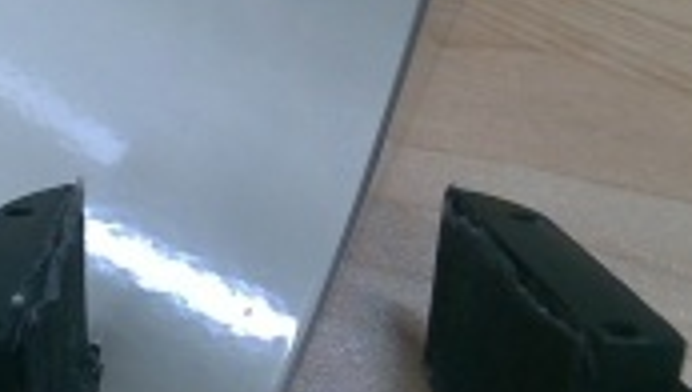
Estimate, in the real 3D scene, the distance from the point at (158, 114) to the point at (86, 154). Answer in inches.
0.5 in
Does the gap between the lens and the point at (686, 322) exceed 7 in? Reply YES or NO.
NO
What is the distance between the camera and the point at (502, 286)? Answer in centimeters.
8.7 cm
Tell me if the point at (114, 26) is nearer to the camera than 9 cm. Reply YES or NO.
NO
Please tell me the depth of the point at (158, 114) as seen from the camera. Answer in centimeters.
12.8 cm
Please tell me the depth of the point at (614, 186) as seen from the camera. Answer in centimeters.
13.2 cm
